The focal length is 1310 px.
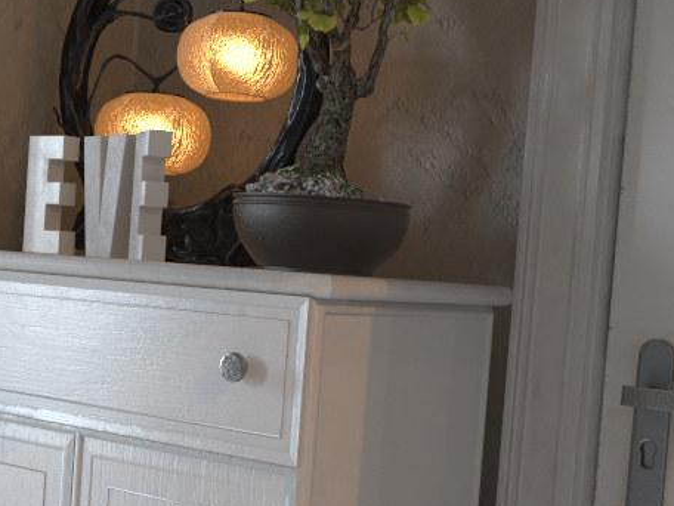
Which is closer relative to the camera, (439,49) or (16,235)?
(439,49)

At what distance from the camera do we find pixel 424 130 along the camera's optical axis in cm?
162

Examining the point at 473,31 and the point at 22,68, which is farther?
the point at 22,68

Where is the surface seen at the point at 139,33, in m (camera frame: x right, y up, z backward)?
(-0.29, 0.32, -1.90)

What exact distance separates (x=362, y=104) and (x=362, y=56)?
6 centimetres

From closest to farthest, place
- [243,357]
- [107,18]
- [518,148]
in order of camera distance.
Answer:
1. [243,357]
2. [518,148]
3. [107,18]

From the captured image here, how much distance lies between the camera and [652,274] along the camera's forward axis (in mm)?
1426

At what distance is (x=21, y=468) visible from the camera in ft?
4.59

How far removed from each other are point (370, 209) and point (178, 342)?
24 centimetres

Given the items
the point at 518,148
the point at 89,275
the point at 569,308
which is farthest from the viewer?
the point at 518,148

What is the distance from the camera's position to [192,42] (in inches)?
61.0

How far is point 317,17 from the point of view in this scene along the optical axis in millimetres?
1372

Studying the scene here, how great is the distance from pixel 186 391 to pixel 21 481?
267mm

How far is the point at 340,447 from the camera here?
1.23 metres

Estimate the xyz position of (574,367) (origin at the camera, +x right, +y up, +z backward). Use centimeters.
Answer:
(26, -12, -144)

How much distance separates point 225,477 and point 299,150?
37cm

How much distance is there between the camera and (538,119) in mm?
1471

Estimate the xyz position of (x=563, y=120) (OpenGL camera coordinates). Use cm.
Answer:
(25, 14, -146)

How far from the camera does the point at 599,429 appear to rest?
1.46 m

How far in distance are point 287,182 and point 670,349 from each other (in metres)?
0.44

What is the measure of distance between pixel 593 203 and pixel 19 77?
0.77 meters

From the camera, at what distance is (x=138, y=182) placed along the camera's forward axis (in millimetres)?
1419

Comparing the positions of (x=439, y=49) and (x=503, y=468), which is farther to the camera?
(x=439, y=49)
